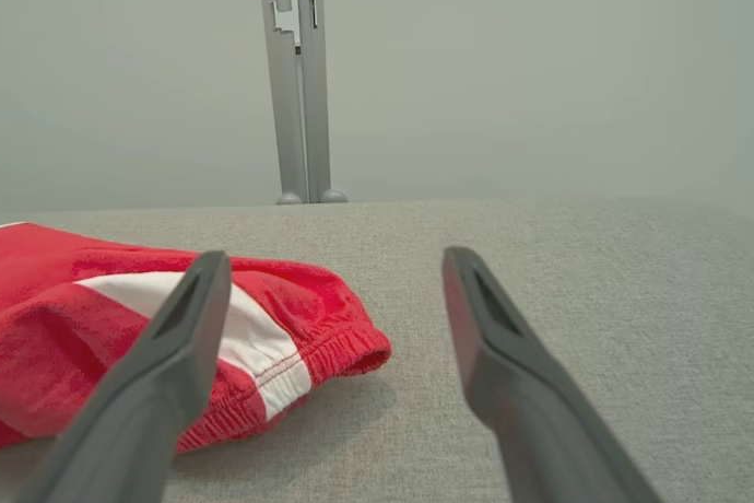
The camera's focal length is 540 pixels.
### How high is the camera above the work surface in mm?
It's 207 mm up.

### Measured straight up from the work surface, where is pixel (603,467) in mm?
Its height is 150 mm.

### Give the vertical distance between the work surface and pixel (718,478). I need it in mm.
Its height is 0 mm.

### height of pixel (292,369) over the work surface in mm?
It's 54 mm up.

